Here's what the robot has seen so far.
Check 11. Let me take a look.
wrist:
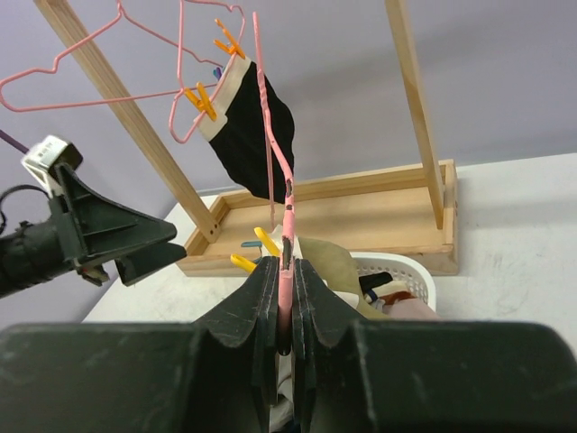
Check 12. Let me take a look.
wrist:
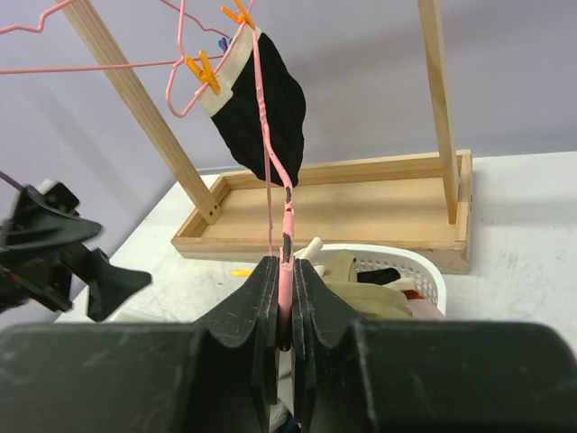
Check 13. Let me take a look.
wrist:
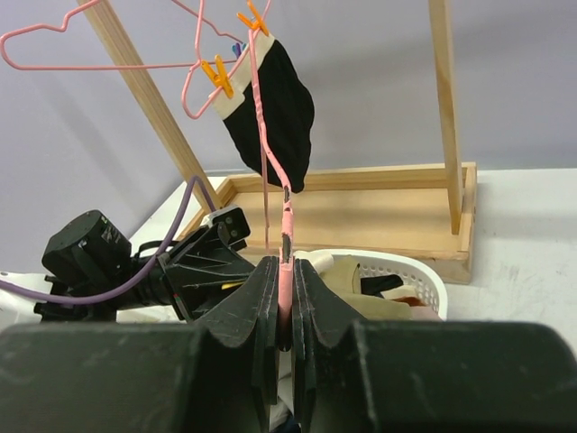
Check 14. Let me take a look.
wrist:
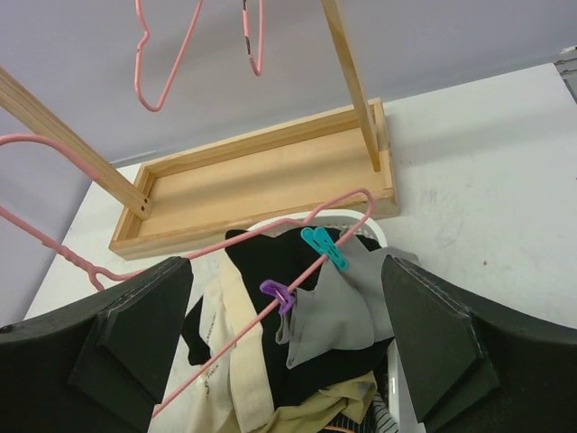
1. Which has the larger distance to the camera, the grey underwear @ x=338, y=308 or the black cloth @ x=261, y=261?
the black cloth
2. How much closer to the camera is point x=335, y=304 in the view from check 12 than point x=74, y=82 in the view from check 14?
71.4cm
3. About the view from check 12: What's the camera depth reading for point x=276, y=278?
12.0cm
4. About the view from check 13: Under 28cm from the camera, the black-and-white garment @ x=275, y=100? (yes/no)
no
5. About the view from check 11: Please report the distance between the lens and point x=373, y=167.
85.2cm
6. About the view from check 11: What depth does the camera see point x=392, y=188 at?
73.1cm
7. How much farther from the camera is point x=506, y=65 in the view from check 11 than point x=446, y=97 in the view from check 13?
17.1cm
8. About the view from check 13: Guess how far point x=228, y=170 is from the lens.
107.3cm
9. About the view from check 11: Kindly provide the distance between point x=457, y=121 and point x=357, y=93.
20.7cm
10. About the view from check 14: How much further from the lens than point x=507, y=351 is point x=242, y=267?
40.1cm
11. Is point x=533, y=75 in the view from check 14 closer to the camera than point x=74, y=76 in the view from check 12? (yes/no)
yes
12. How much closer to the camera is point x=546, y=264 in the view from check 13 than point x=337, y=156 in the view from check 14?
19.2cm
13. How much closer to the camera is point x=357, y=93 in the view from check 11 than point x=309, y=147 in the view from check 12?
14.0cm
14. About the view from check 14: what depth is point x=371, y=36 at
66.1cm
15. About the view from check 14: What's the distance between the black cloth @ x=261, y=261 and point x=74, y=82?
68.1cm
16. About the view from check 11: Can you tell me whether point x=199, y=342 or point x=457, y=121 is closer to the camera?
point x=199, y=342
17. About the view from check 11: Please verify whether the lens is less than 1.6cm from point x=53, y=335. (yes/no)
no
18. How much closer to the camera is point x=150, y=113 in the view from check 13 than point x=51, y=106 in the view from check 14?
19.8cm
